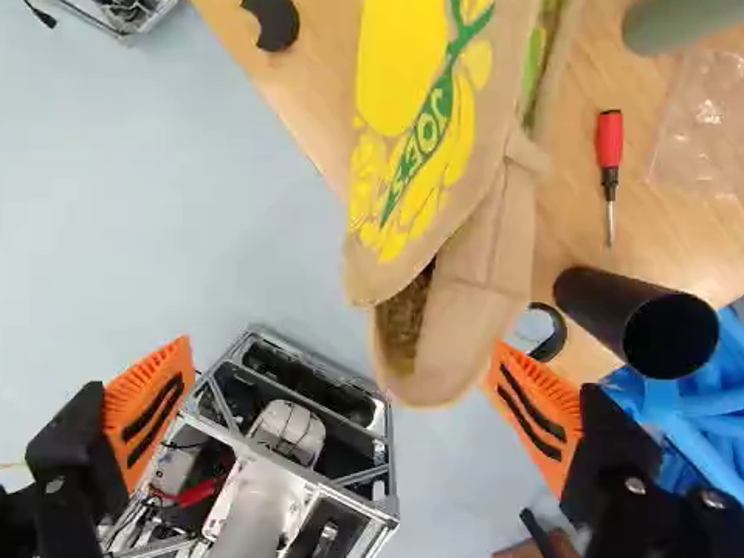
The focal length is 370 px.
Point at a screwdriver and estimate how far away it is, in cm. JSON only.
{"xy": [609, 135], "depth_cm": 45.0}
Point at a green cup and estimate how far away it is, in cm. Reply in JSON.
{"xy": [688, 3], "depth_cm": 33.8}
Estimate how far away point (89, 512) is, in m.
0.098
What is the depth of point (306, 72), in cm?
49.6
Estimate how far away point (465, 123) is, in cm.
25.9
